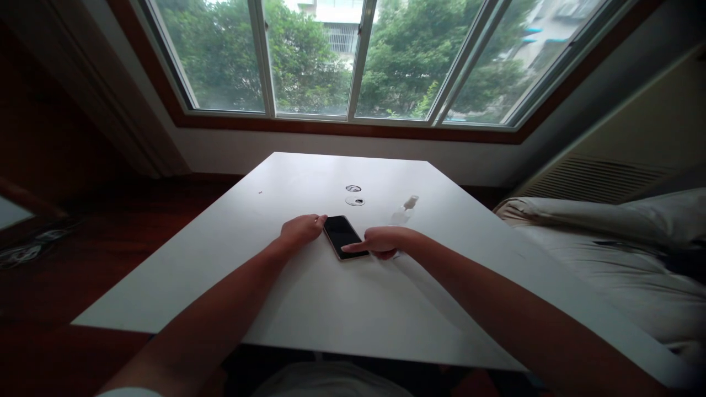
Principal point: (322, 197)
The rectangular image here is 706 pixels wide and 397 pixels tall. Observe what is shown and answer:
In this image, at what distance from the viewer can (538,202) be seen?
1123 millimetres

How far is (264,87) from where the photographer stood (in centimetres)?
134.6

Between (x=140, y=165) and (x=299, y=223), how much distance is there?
2.705 metres

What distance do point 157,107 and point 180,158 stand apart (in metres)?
0.725

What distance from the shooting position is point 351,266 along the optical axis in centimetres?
36.6

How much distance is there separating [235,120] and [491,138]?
2.810 meters

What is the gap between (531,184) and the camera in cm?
189.7

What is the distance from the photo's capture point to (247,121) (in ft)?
6.014

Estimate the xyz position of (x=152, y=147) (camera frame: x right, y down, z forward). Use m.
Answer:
(-1.759, -0.684, 1.776)

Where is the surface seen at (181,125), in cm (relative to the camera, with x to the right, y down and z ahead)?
(-132.1, -89.1, 160.7)

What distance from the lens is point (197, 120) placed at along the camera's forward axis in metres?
1.605

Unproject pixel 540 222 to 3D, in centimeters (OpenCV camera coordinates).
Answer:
(141.1, 21.2, 110.8)

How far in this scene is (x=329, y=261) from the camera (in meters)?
0.370

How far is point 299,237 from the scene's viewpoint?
340 millimetres

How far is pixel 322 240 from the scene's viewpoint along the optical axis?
16.44 inches

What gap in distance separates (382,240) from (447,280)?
0.115 meters

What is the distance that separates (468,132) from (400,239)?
2.444 m
